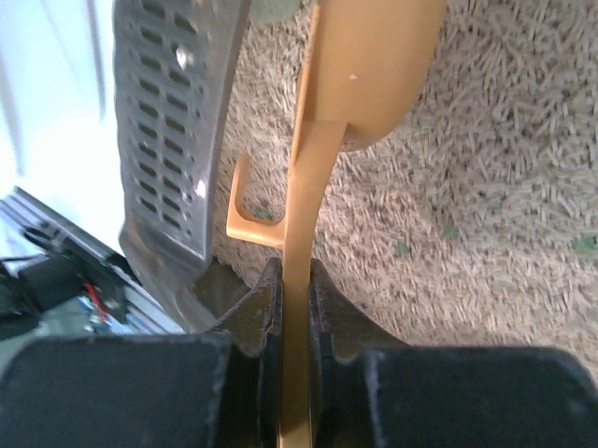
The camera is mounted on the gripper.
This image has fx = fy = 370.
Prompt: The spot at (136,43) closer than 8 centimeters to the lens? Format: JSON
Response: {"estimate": false}

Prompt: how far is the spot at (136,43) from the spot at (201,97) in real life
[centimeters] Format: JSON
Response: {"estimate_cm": 3.7}

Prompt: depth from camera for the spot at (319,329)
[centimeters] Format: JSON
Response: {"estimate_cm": 8.8}

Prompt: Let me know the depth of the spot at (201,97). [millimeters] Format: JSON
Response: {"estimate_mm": 141}

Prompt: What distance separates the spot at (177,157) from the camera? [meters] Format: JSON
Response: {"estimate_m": 0.161}

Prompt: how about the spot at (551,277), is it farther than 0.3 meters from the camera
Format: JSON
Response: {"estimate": false}

